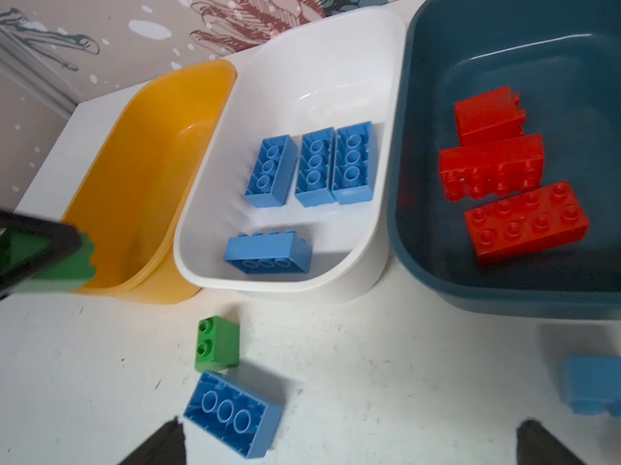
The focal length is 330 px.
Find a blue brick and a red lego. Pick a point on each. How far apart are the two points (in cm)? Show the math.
Blue brick: at (229, 410), depth ≈ 23.5 cm
Red lego: at (536, 221), depth ≈ 20.1 cm
Difference across the image ≈ 23.3 cm
Depth difference = 23.5 - 20.1 = 3.4 cm
Straight-line distance = sqrt(difference across the image^2 + depth difference^2) = sqrt(23.3^2 + 3.4^2) = 23.5 cm
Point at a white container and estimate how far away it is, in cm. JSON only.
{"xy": [318, 79], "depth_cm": 34.7}
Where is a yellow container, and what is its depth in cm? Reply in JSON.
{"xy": [130, 198], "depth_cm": 38.0}
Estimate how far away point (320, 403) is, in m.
0.228
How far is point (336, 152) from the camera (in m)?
0.282
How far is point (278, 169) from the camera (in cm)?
30.2
